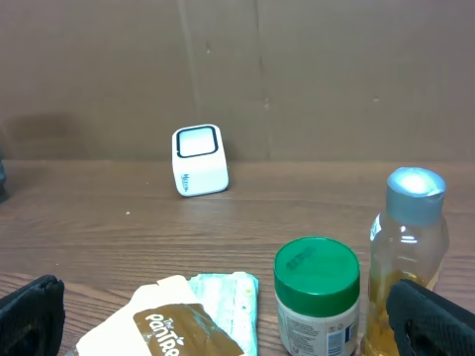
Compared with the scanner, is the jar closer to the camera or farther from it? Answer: closer
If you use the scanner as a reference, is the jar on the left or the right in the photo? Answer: right
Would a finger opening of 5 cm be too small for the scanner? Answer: yes
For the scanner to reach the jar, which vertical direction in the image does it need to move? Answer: down
